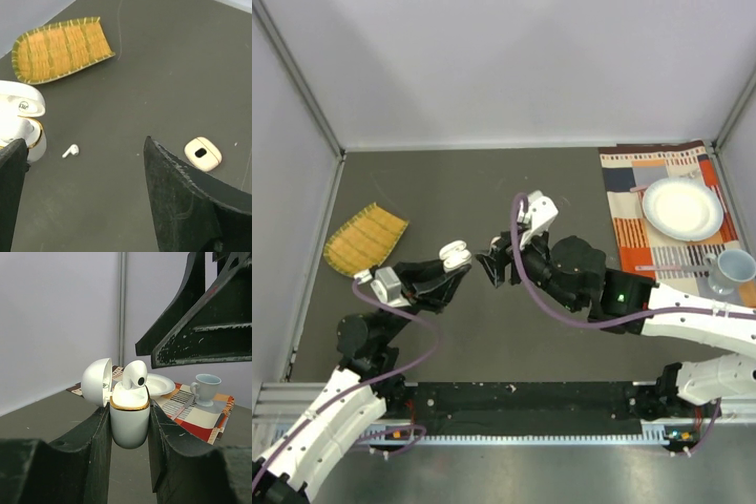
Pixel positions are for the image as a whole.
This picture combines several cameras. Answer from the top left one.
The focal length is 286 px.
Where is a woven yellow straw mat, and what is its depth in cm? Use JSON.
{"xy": [61, 48], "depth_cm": 64.5}
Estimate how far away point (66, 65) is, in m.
0.615
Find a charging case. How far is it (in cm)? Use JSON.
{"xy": [2, 132], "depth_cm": 16.8}
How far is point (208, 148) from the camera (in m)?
0.444
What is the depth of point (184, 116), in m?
0.508
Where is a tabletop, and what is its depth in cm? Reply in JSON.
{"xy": [210, 60], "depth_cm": 56.8}
